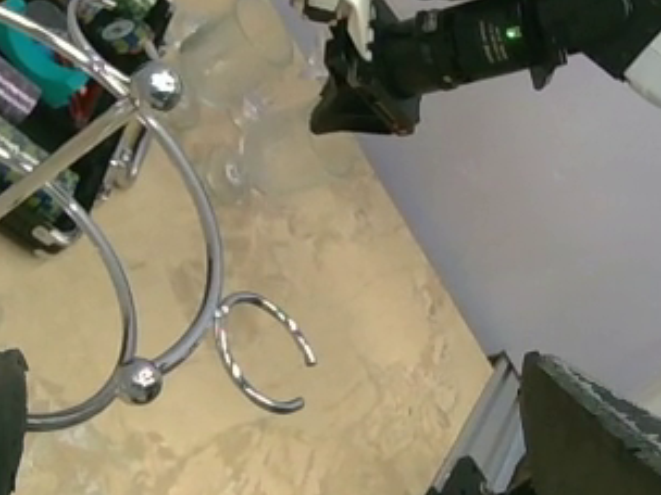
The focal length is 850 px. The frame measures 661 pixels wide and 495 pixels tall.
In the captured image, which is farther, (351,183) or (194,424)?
(351,183)

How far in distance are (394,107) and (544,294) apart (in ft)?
1.352

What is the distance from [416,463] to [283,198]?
0.907ft

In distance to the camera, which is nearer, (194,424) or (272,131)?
(194,424)

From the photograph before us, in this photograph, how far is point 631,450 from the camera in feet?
0.325

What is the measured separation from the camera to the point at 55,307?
54.7 cm

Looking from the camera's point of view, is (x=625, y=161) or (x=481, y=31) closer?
(x=481, y=31)

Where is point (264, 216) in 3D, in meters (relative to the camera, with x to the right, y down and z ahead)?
(-0.060, -0.029, 0.767)

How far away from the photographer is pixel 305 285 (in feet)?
2.530

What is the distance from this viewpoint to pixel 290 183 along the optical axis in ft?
2.680

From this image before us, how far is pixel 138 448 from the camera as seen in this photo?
55.1cm

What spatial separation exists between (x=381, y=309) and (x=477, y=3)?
36.6 centimetres

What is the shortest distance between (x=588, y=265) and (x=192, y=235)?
460 mm

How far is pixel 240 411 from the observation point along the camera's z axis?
0.639 metres

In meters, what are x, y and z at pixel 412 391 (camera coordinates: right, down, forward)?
(0.080, 0.141, 0.838)

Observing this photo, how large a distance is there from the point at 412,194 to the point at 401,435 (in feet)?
0.989

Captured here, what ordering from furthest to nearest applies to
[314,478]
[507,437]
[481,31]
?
[507,437] → [314,478] → [481,31]

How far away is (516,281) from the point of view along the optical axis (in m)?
0.963

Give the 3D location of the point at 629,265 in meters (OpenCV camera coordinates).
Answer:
(0.317, 0.019, 0.904)

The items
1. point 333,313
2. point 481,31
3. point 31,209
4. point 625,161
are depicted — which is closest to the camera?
point 31,209

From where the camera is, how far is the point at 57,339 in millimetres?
537

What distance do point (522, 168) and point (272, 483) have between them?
0.457m

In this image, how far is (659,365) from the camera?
0.924 m
